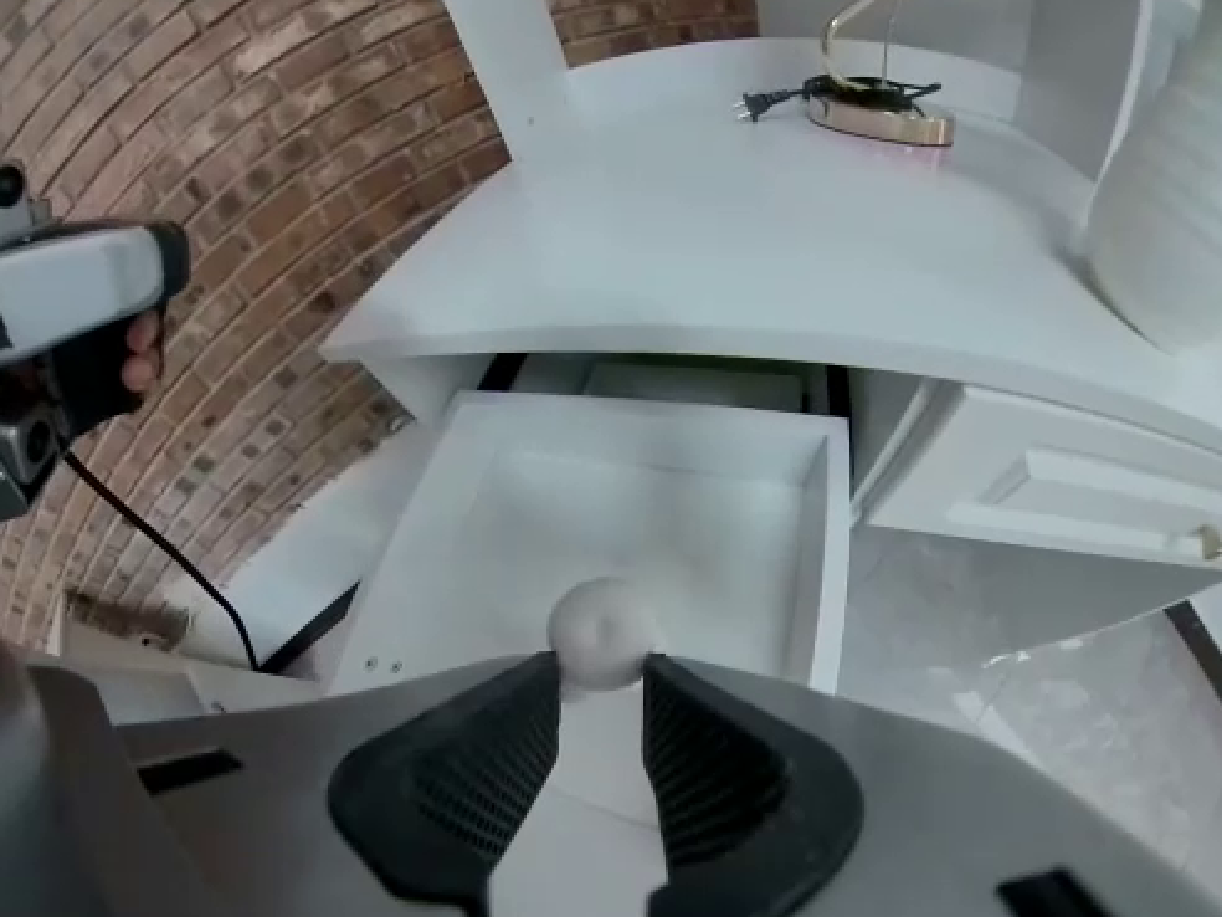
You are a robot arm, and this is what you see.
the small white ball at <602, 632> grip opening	1.3 inches
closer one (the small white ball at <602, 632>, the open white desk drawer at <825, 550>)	The small white ball
